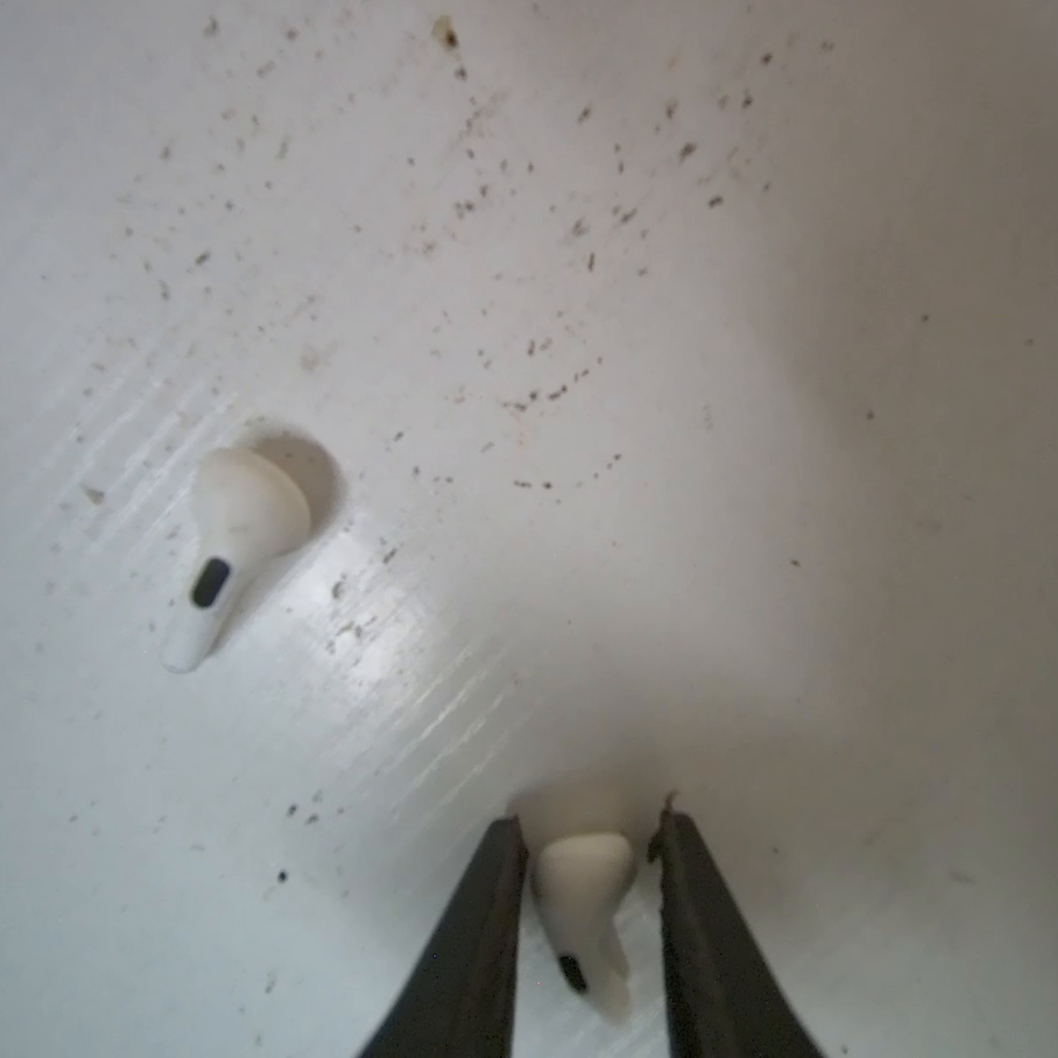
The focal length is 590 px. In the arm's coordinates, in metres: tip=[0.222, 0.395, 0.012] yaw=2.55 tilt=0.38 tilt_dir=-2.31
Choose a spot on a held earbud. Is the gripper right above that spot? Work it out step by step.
Held earbud: pixel (580, 902)
Spot straight below the gripper: (584, 852)
Gap right in the picture ≈ -0.001 m
Gap up in the picture ≈ -0.008 m
Picture right, in the arm's axes = (cos(yaw), sin(yaw)) = (cos(2.55), sin(2.55)) = (-0.830, 0.558)
Picture up, in the arm's axes = (-sin(yaw), cos(yaw)) = (-0.558, -0.830)
Move = gap right · picture right + gap up · picture up = -0.001 · (-0.830, 0.558) + (-0.008) · (-0.558, -0.830) = (0.005, 0.006) m
Target = tip + move = (0.222, 0.395) + (0.005, 0.006) = (0.227, 0.401) m
Distance to move = √(0.005² + 0.006²) = 0.008 m
Lined up (within 0.02 m)? 0.008 < 0.02, so yes
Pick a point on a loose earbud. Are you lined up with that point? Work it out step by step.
Loose earbud: pixel (236, 540)
Spot straight below the gripper: (584, 852)
Gap right in the picture ≈ -0.045 m
Gap up in the picture ≈ 0.048 m
Picture right, in the arm's axes = (cos(yaw), sin(yaw)) = (cos(2.55), sin(2.55)) = (-0.830, 0.558)
Picture up, in the arm's axes = (-sin(yaw), cos(yaw)) = (-0.558, -0.830)
Move = gap right · picture right + gap up · picture up = -0.045 · (-0.830, 0.558) + 0.048 · (-0.558, -0.830) = (0.011, -0.065) m
Target = tip + move = (0.222, 0.395) + (0.011, -0.065) = (0.233, 0.330) m
Distance to move = √(0.011² + (-0.065)²) = 0.066 m
Lined up (within 0.02 m)? 0.066 ≥ 0.02, so no
